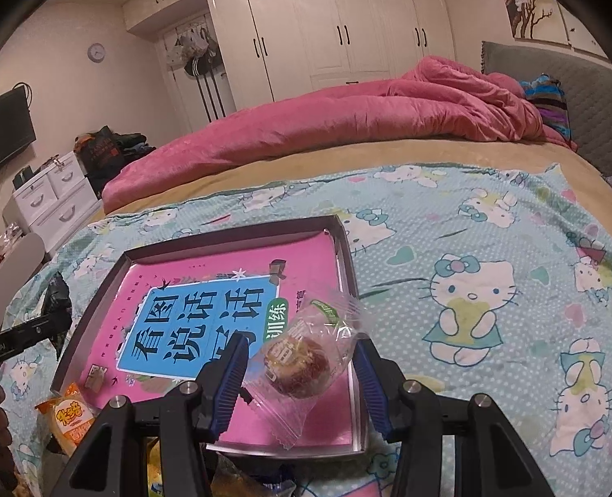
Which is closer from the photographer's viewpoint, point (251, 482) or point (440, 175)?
point (251, 482)

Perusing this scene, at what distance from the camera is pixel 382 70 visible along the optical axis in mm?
1990

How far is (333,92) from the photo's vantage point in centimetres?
105.1

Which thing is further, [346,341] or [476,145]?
[476,145]

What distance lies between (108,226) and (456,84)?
111.6 cm

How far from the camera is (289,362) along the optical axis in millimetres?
112

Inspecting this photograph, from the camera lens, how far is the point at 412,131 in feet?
1.868

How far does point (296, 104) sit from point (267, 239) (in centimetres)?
50.6

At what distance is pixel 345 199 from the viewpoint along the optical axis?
346 mm

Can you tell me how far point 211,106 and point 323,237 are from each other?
3344 millimetres

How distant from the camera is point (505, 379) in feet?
0.382

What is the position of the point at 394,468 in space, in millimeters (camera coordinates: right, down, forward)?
(55, 130, 100)

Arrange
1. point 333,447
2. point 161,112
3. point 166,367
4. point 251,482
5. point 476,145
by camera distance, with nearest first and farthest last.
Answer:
point 251,482 < point 333,447 < point 166,367 < point 476,145 < point 161,112

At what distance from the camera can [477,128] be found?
1.809ft

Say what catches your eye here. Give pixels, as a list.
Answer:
- clear-wrapped pastry (300,366)

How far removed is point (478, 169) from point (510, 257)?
0.264 meters

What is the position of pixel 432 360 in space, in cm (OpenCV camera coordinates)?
(9.4, 8.0, 15.5)

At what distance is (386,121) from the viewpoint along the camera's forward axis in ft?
1.836
